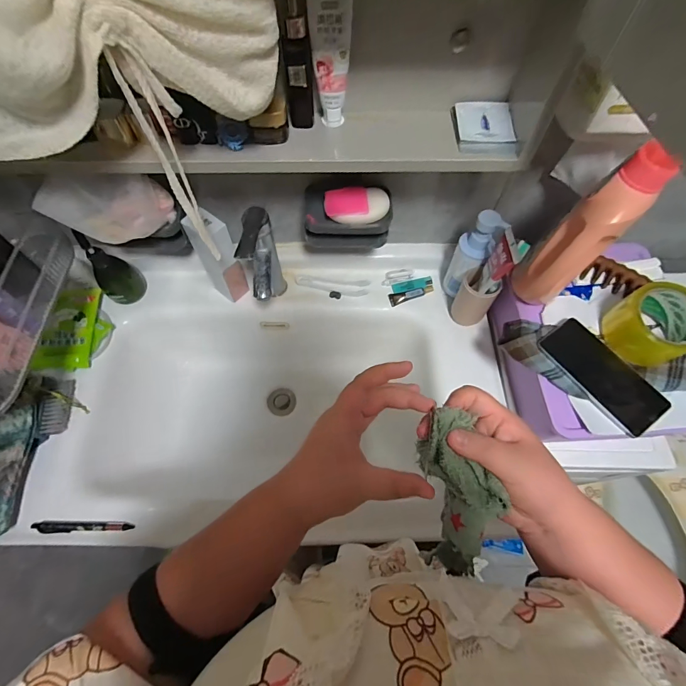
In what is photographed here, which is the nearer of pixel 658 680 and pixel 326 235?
pixel 658 680

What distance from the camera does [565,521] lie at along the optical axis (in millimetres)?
260

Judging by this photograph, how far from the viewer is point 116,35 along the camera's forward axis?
0.265 meters

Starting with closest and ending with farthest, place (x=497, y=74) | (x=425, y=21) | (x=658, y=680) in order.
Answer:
(x=658, y=680), (x=425, y=21), (x=497, y=74)

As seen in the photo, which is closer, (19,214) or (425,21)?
(425,21)

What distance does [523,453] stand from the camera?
26.3 cm

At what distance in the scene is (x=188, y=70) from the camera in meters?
0.291

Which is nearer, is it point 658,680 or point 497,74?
point 658,680

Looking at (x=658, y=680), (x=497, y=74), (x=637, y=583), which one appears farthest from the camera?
(x=497, y=74)

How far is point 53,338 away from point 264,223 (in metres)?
0.416

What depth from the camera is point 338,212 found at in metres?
0.526

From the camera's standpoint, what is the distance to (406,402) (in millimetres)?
285

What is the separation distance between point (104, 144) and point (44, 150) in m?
0.094

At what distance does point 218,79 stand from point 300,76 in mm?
136

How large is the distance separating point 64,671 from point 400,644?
187mm

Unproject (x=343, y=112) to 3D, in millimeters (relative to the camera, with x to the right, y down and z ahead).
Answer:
(1, -285, 452)

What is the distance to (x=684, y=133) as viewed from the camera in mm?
223

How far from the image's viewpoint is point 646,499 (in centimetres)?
98.2

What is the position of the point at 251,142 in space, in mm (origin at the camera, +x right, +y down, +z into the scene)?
(-107, -235, 429)

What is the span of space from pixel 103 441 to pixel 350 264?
53.7 centimetres

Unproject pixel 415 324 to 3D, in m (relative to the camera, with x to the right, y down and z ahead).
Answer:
(0.135, -0.035, 0.680)

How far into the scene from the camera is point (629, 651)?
0.597 ft

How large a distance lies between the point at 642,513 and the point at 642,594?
1.007m
